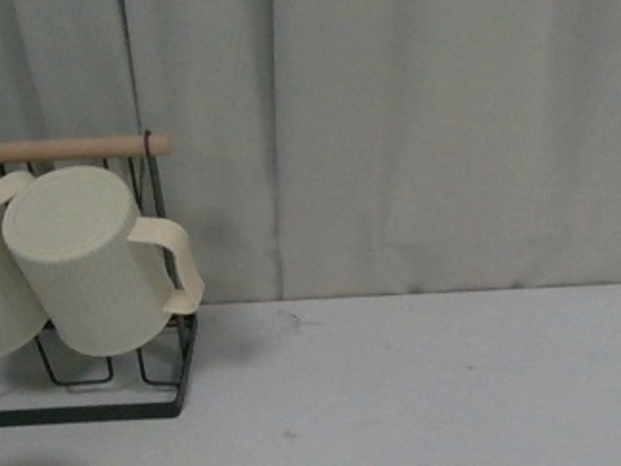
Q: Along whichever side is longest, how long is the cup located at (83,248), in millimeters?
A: approx. 117 mm
